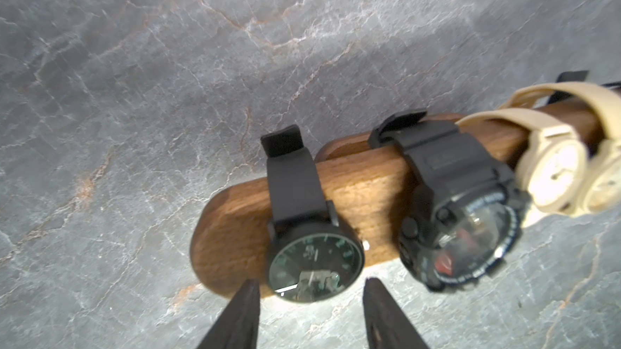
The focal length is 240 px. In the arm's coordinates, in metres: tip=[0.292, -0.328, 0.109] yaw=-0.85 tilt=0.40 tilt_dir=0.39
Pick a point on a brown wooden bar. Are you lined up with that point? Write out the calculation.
Brown wooden bar: pixel (368, 180)
Spot straight below the gripper: (307, 293)
Offset right in the picture ≈ 0.026 m
Offset up in the picture ≈ 0.043 m
Picture right, in the arm's axes = (cos(yaw), sin(yaw)) = (cos(-0.85), sin(-0.85)) = (0.660, -0.751)
Picture up, in the arm's axes = (-sin(yaw), cos(yaw)) = (0.751, 0.660)
Move = offset right × picture right + offset up × picture up = 0.026 × (0.660, -0.751) + 0.043 × (0.751, 0.660) = (0.049, 0.009) m
Target = tip + move = (0.292, -0.328) + (0.049, 0.009) = (0.341, -0.319) m
Length of the move = √(0.049² + 0.009²) = 0.050 m
Lined up (within 0.02 m)? 0.050 ≥ 0.02, so no
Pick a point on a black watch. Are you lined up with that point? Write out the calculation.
Black watch: pixel (317, 256)
Spot straight below the gripper: (307, 293)
Offset right in the picture ≈ 0.003 m
Offset up in the picture ≈ 0.017 m
Picture right, in the arm's axes = (cos(yaw), sin(yaw)) = (cos(-0.85), sin(-0.85)) = (0.660, -0.751)
Picture up, in the arm's axes = (-sin(yaw), cos(yaw)) = (0.751, 0.660)
Move = offset right × picture right + offset up × picture up = 0.003 × (0.660, -0.751) + 0.017 × (0.751, 0.660) = (0.015, 0.009) m
Target = tip + move = (0.292, -0.328) + (0.015, 0.009) = (0.307, -0.319) m
Length of the move = √(0.015² + 0.009²) = 0.017 m
Lined up (within 0.02 m)? 0.017 < 0.02, so yes
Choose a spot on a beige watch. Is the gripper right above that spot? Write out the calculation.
Beige watch: pixel (551, 166)
Spot straight below the gripper: (307, 293)
Offset right in the picture ≈ 0.100 m
Offset up in the picture ≈ 0.047 m
Picture right, in the arm's axes = (cos(yaw), sin(yaw)) = (cos(-0.85), sin(-0.85)) = (0.660, -0.751)
Picture up, in the arm's axes = (-sin(yaw), cos(yaw)) = (0.751, 0.660)
Move = offset right × picture right + offset up × picture up = 0.100 × (0.660, -0.751) + 0.047 × (0.751, 0.660) = (0.101, -0.044) m
Target = tip + move = (0.292, -0.328) + (0.101, -0.044) = (0.393, -0.372) m
Length of the move = √(0.101² + (-0.044)²) = 0.110 m
Lined up (within 0.02 m)? 0.110 ≥ 0.02, so no
